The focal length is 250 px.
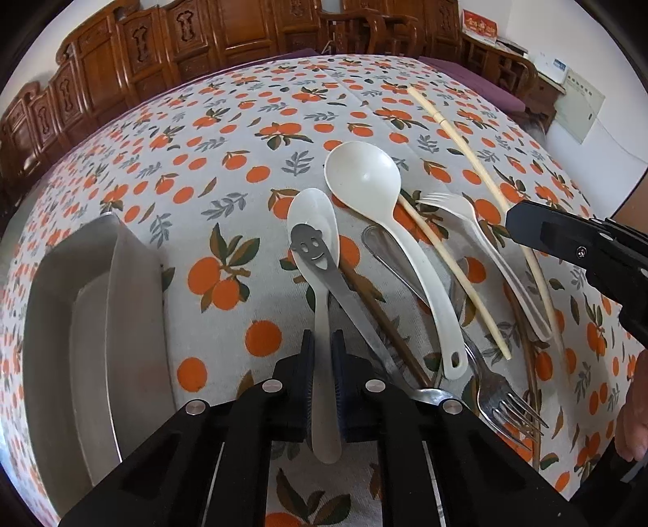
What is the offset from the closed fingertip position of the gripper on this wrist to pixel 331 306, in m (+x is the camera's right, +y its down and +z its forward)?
(0.005, -0.018, 0.009)

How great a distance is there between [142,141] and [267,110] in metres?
0.20

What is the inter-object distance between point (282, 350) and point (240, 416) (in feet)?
0.21

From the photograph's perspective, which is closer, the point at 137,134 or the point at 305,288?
the point at 305,288

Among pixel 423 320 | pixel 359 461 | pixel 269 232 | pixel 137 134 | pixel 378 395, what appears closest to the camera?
pixel 378 395

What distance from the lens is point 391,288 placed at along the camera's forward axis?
5.69 inches

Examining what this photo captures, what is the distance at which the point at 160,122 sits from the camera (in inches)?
11.03

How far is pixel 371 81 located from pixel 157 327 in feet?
1.42

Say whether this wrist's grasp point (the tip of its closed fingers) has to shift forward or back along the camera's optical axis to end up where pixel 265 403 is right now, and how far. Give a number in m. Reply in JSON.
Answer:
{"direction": "back", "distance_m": 0.060}

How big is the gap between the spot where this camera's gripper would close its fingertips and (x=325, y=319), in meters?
0.01

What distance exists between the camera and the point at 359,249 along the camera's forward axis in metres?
0.16

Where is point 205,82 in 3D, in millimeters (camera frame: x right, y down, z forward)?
(-246, -402, 359)

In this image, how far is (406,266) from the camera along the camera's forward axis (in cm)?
15.1

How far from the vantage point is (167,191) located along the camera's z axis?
19.2cm

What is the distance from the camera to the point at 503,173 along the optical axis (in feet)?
0.67

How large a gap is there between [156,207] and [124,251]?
103 millimetres

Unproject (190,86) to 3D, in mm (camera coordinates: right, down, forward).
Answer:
(-290, -412, 365)

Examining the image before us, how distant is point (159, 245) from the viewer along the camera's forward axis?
0.16 metres

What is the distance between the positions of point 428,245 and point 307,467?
0.508ft

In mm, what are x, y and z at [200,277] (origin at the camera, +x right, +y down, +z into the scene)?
(-81, 1, 150)

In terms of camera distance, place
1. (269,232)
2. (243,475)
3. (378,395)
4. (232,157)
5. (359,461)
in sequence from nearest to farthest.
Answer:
(243,475), (378,395), (359,461), (269,232), (232,157)

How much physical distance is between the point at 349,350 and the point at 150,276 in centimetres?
13.1

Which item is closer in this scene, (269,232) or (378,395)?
(378,395)

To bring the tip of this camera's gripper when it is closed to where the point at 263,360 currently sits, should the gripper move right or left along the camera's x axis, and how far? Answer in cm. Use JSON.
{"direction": "left", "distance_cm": 3.3}

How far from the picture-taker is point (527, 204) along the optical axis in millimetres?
80

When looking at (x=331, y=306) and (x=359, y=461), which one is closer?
(x=359, y=461)

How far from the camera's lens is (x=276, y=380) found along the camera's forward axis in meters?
0.08
